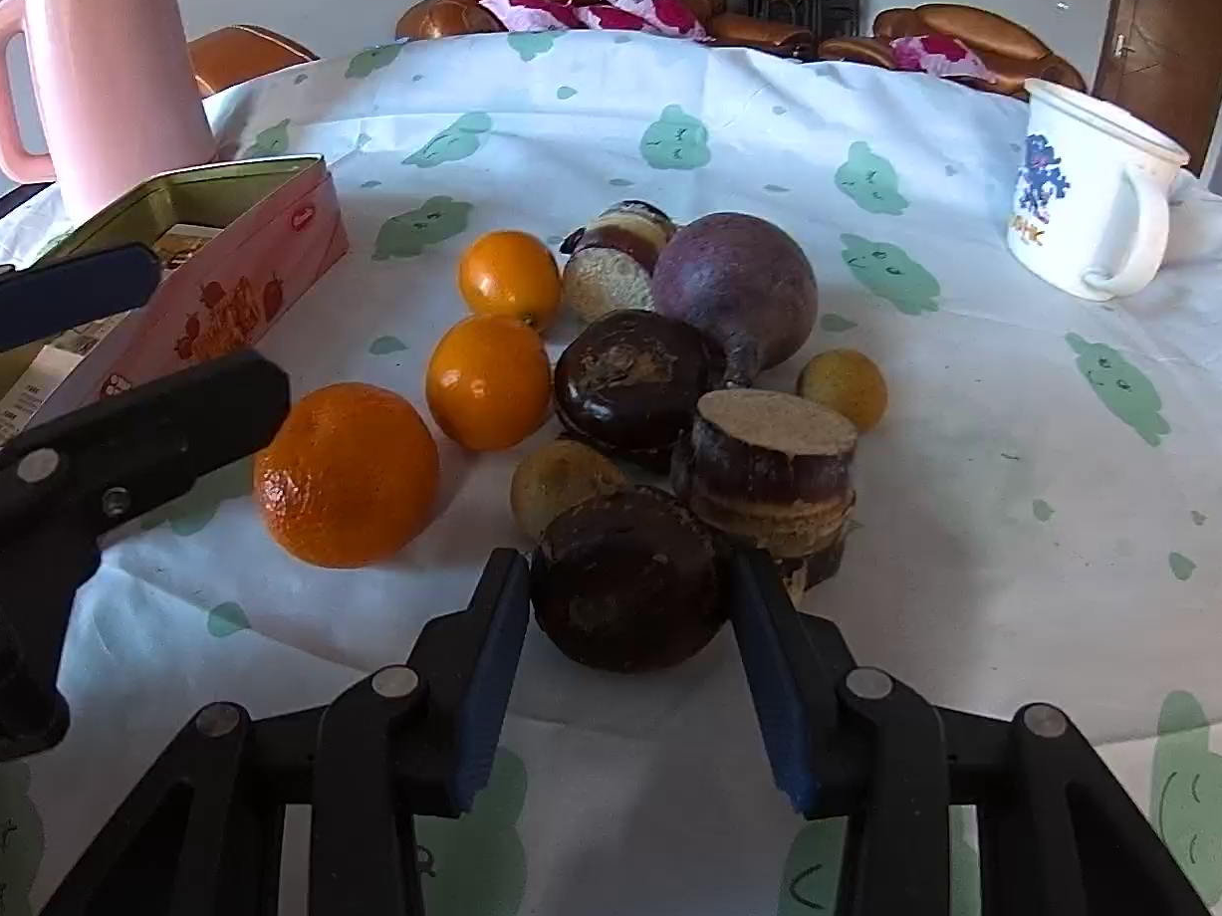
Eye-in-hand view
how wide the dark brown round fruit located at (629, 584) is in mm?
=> 37 millimeters.
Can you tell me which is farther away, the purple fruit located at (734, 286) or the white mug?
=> The white mug.
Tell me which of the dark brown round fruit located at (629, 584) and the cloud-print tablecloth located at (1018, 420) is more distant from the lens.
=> The cloud-print tablecloth.
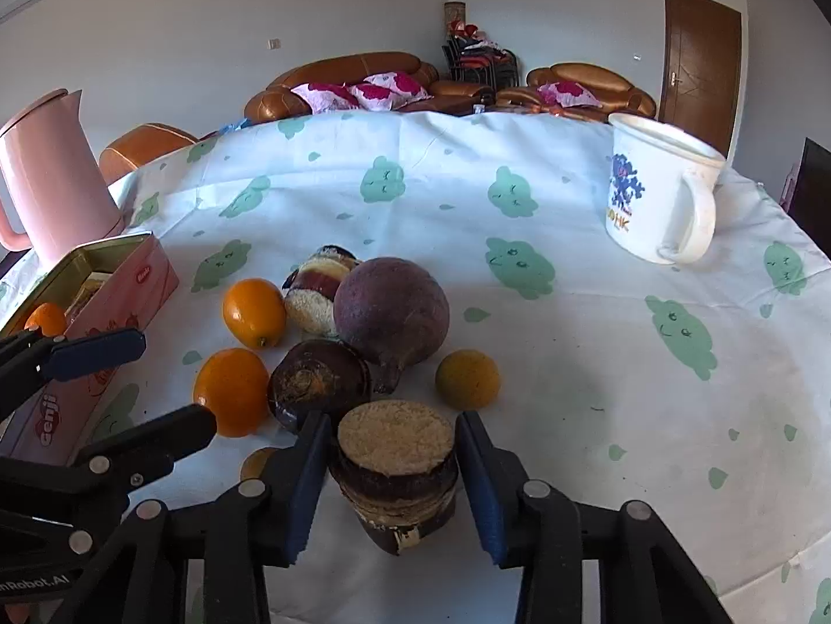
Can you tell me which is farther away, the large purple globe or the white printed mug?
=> The white printed mug.
